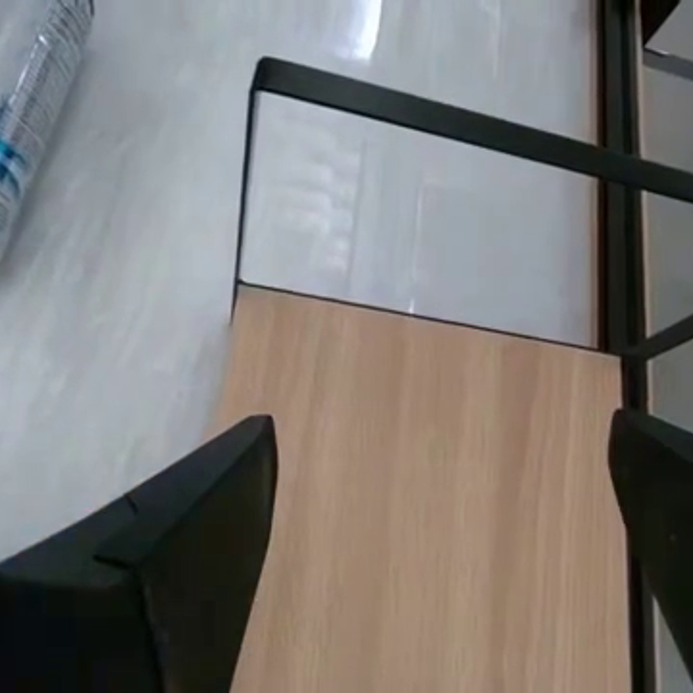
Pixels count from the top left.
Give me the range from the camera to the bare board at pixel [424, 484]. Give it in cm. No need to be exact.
The depth is 28 cm.

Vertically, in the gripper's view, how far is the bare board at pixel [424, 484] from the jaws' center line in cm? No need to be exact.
10 cm down in the tool frame.

